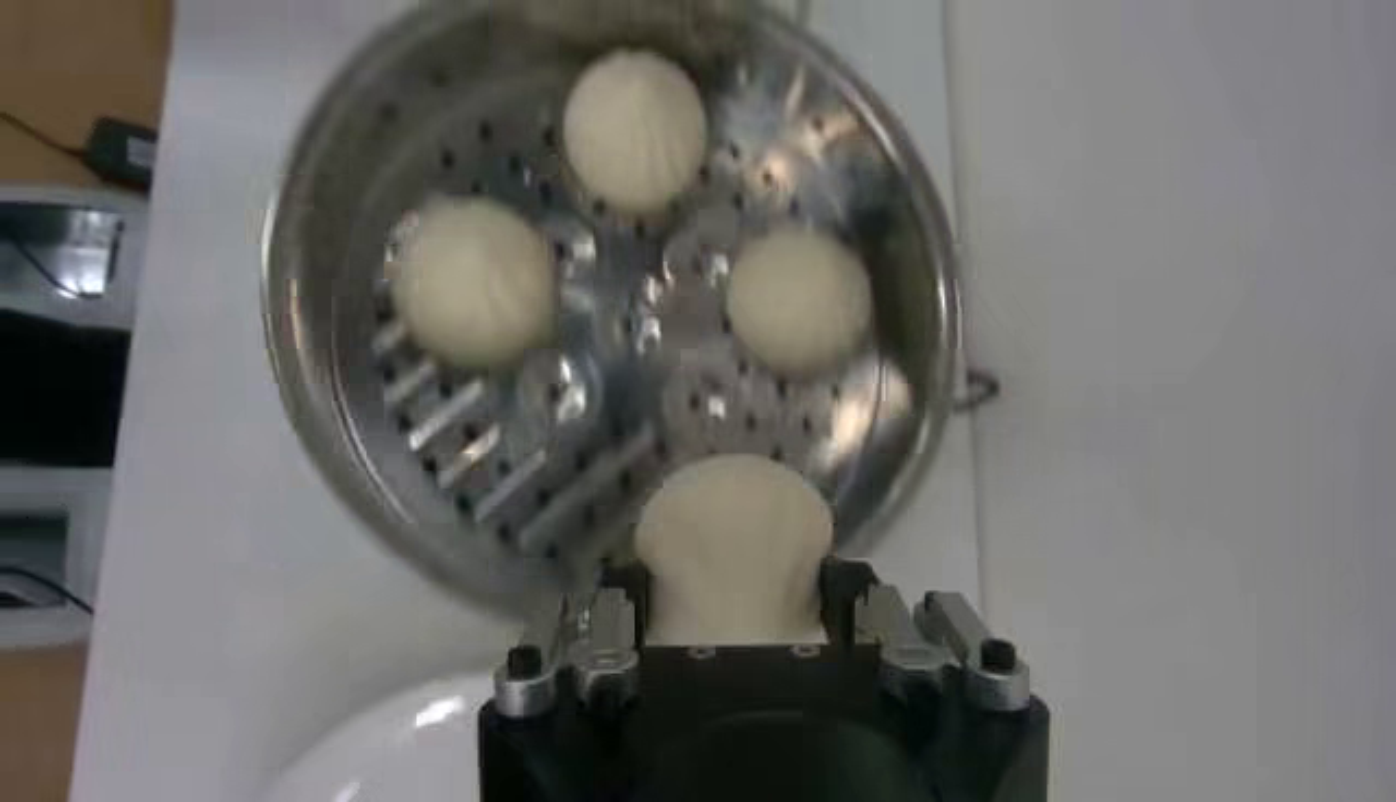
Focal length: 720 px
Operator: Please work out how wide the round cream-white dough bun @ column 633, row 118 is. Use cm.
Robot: ~7.2 cm
